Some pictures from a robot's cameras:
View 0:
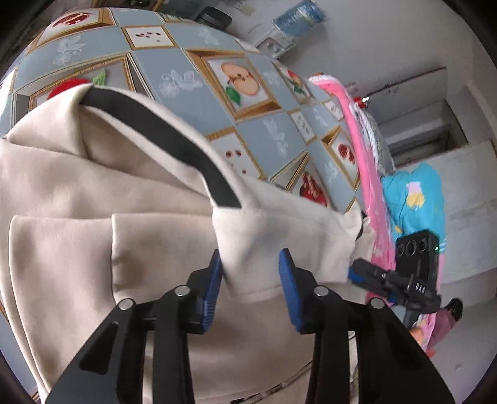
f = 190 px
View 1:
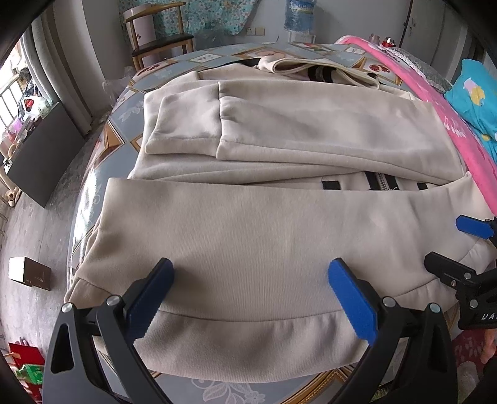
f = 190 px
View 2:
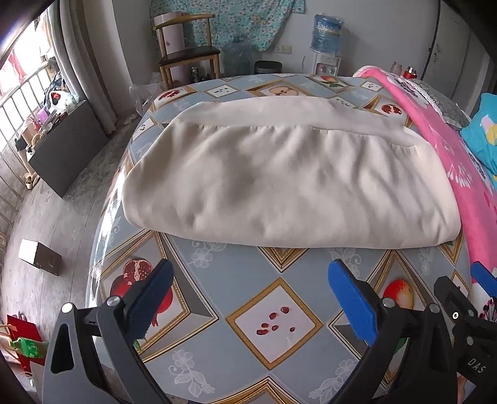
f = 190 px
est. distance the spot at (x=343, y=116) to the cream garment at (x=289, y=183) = 167 mm.
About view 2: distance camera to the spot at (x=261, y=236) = 179 mm.
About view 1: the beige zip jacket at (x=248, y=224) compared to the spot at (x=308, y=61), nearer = The beige zip jacket at (x=248, y=224).
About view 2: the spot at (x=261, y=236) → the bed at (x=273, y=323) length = 87 mm.
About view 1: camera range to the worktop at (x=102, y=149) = 188 mm.
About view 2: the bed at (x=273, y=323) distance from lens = 156 mm.
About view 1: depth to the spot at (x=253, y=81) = 202 mm.
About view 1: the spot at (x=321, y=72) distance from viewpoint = 244 mm.
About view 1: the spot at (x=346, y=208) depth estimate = 129 mm.
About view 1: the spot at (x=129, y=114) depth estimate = 217 mm.
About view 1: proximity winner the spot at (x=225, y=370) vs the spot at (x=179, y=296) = The spot at (x=225, y=370).
